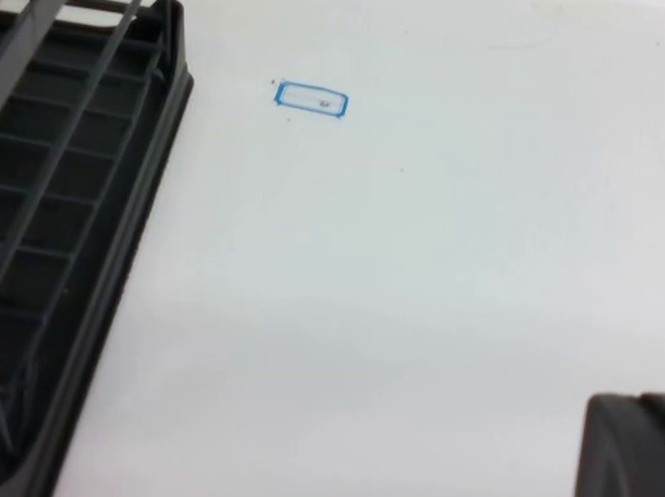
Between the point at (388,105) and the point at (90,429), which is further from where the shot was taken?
point at (388,105)
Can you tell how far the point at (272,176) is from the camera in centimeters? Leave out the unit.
35.6
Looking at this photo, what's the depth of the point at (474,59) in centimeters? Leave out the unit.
45.1
